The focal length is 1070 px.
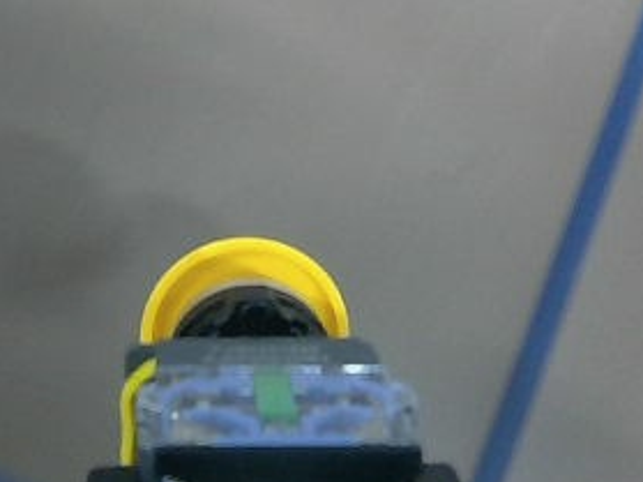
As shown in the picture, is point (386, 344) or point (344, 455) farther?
point (386, 344)

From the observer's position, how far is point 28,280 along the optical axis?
0.960 feet

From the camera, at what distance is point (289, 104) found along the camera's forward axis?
0.322 meters

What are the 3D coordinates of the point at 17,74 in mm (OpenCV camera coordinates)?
(-87, -47, 297)

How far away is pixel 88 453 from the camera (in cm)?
29.4

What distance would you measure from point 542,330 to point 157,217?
0.407 feet

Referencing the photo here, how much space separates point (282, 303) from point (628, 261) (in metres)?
0.197

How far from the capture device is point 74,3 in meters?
0.304

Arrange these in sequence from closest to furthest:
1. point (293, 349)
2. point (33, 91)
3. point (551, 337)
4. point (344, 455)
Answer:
point (344, 455) < point (293, 349) < point (33, 91) < point (551, 337)

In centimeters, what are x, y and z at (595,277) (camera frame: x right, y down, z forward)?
(8.5, 1.1, 34.9)

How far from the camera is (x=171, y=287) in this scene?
0.633 ft

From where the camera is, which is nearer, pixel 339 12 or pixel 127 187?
pixel 127 187

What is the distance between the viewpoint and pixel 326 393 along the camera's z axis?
5.75 inches

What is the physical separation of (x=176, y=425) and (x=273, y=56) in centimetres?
20.1

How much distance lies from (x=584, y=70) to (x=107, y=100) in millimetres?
156

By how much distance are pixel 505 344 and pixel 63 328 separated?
134mm

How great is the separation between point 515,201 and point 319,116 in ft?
0.222

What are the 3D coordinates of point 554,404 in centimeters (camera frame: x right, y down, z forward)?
(6.9, 4.9, 34.1)

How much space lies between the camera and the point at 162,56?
311 mm

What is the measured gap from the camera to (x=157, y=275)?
30.4cm

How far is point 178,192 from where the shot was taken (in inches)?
12.16

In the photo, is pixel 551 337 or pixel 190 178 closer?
pixel 190 178

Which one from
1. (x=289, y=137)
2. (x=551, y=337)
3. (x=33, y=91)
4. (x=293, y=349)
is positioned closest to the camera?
(x=293, y=349)
